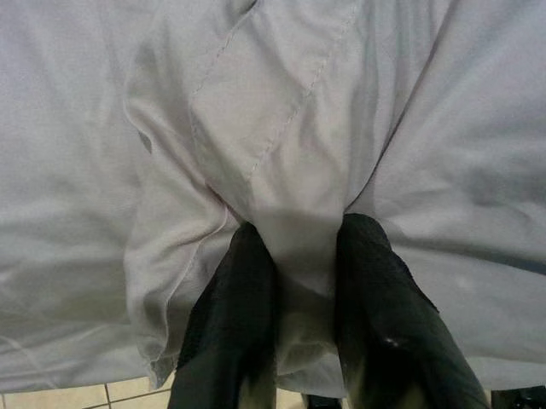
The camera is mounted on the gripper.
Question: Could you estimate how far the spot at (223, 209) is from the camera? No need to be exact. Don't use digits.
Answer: ninety-one millimetres

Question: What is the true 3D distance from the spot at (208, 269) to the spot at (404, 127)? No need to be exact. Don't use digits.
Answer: sixty-six millimetres

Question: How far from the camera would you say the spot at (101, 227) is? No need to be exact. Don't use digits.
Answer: one hundred ten millimetres

